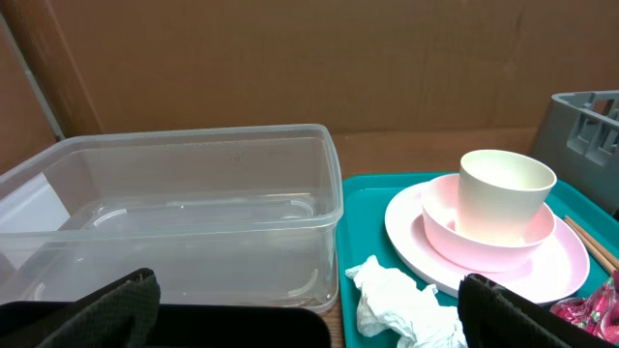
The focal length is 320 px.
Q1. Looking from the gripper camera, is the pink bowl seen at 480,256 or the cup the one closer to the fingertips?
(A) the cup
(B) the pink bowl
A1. (B)

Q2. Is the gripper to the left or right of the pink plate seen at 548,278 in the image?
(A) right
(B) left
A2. (B)

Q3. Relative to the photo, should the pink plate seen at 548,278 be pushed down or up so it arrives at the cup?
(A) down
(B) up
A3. (B)

